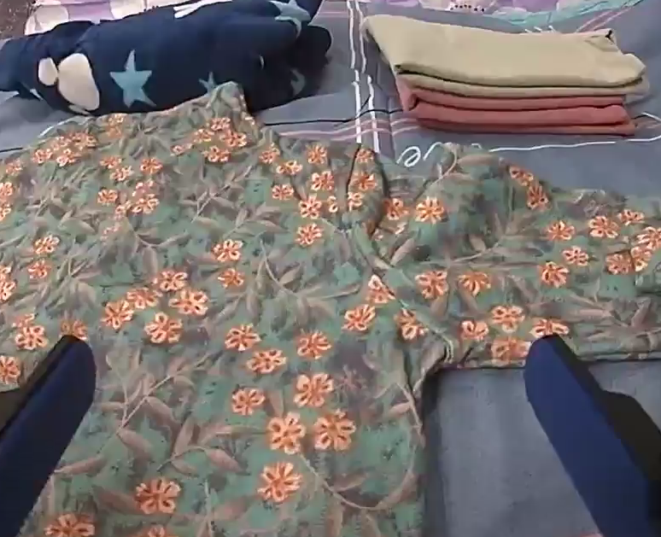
proximity winner the spot at column 611, row 298 vs the spot at column 107, row 204: The spot at column 611, row 298
closer to viewer the spot at column 245, row 95 vs the spot at column 225, row 299: The spot at column 225, row 299
the spot at column 494, row 60 observed depth: 0.381 m
nearer item, the spot at column 73, row 167 vs the spot at column 272, row 253: The spot at column 272, row 253
the spot at column 494, row 60 to the spot at column 73, row 167 dist: 0.350 m
